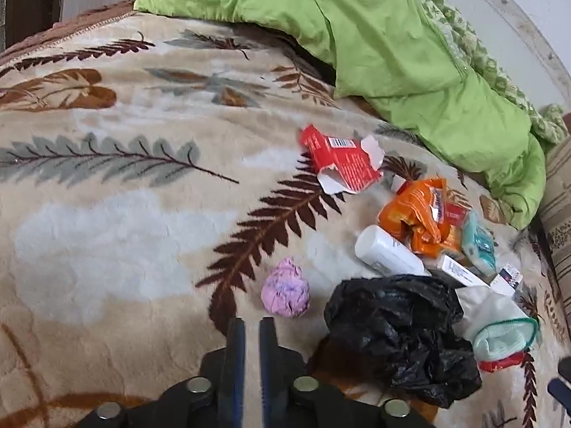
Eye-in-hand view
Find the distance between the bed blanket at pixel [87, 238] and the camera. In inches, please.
6
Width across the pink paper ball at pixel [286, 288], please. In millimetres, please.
30
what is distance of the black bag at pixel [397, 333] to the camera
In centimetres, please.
12
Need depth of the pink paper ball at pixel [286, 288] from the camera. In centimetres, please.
17
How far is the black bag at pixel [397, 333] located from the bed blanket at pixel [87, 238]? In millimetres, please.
171
